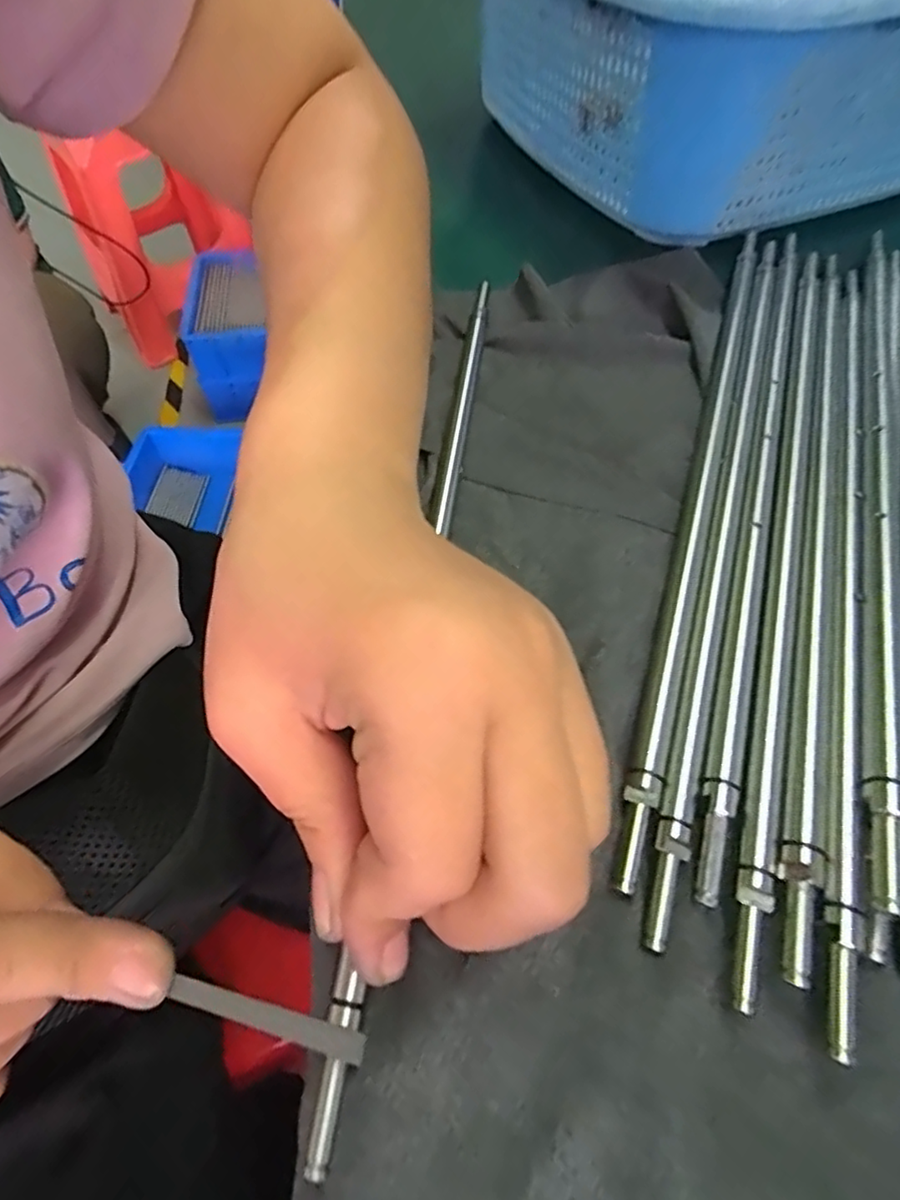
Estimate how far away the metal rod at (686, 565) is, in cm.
19.5
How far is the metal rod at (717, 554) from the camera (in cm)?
19.0
